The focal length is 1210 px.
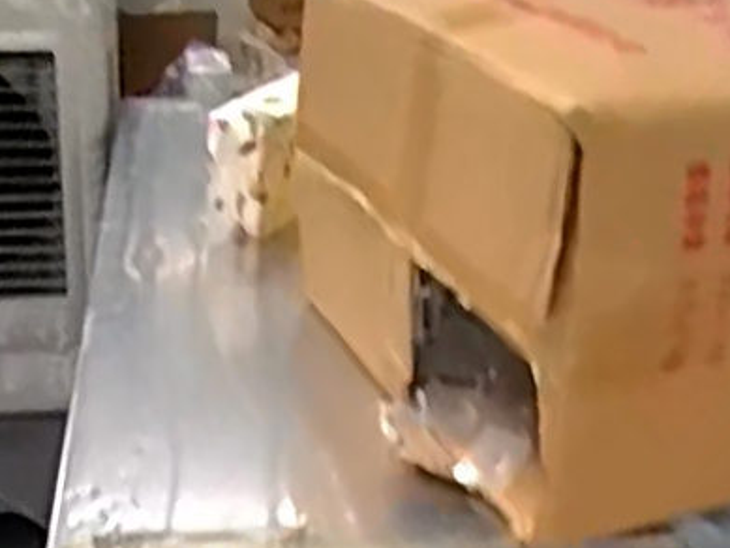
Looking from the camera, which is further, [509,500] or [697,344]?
[509,500]

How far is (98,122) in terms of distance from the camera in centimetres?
202.5

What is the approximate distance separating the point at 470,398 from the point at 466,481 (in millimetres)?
144

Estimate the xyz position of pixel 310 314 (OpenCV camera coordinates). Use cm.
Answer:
(-6.1, 4.5, 135.8)

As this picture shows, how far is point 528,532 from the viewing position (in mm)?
979

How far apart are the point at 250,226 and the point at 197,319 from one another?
0.15 m

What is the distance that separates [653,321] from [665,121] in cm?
15.6

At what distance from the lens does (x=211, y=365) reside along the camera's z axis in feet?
5.42

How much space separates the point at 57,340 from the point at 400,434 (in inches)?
43.91

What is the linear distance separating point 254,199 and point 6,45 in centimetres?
62.5

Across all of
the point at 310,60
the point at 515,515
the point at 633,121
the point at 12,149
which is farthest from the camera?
the point at 12,149

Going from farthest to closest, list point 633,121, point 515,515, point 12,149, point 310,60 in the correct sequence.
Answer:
point 12,149
point 310,60
point 515,515
point 633,121

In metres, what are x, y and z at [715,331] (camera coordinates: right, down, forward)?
(0.270, 0.044, 0.952)

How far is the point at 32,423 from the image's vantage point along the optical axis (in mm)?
2219

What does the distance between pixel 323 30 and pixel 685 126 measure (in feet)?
1.53

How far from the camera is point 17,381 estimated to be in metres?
2.15

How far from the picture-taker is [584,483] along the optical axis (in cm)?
96.3

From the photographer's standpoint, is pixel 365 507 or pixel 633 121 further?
pixel 365 507

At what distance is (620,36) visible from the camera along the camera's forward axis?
0.96 metres

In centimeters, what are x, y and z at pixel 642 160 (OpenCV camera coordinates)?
(19.5, -8.0, 86.3)

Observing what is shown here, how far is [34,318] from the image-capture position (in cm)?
210.9

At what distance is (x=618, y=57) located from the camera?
3.114ft

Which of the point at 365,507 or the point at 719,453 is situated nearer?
the point at 719,453
